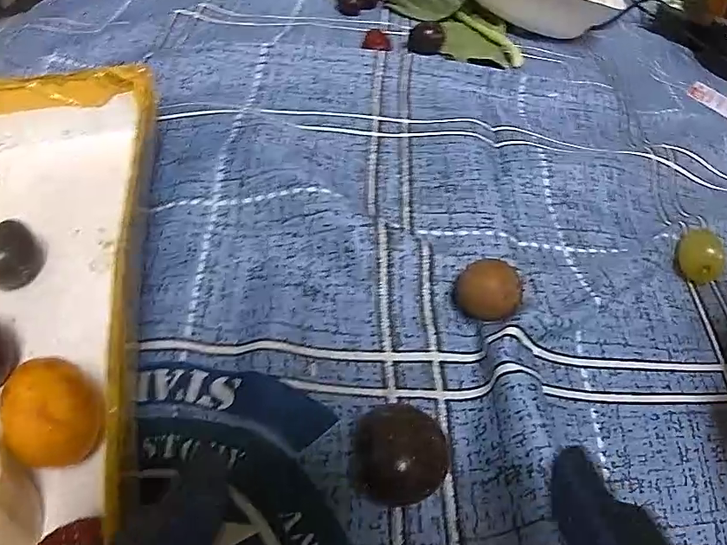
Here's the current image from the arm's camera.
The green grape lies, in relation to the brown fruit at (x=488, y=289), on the right side of it in the image.
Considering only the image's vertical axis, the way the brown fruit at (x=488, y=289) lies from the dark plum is up.
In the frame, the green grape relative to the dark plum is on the right.
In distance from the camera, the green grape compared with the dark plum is farther.
